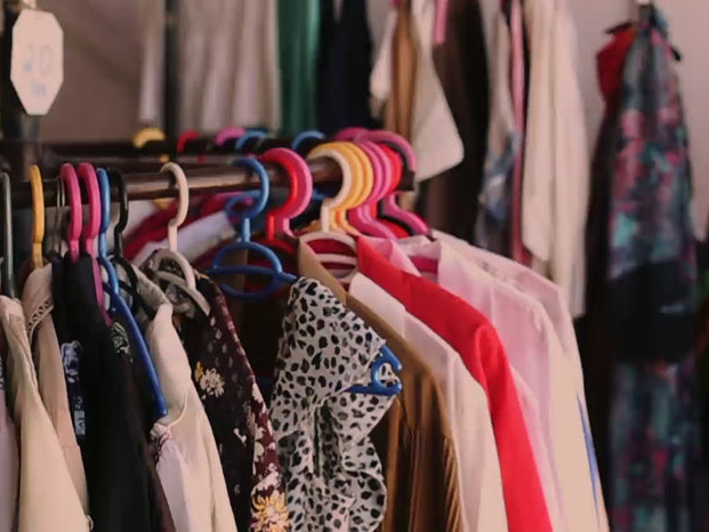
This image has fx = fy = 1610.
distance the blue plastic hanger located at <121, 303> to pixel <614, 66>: 1.40 m
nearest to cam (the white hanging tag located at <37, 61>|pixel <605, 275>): the white hanging tag located at <37, 61>
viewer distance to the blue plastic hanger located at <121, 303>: 1.62 m
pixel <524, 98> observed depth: 2.82 m
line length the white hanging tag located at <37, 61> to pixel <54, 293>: 0.36 m
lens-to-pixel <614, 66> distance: 2.84 m
